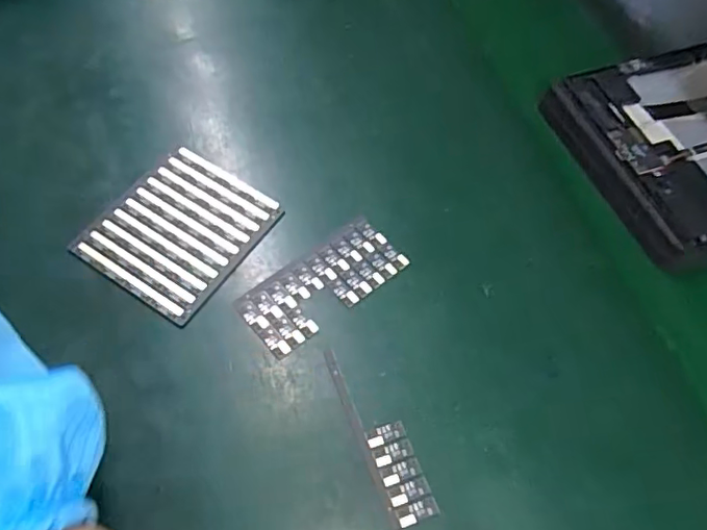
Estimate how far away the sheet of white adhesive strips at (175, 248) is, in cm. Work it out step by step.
Endpoints: (232, 172), (125, 291)
Actual size ~ 9.8 cm
Apparent size = sqrt((232 - 125)**2 + (291 - 172)**2) = 160 px
Focal length ~ 600 px
Depth = focal length * actual size / apparent size = 600 * 9.8 / 160 = 36.8 cm
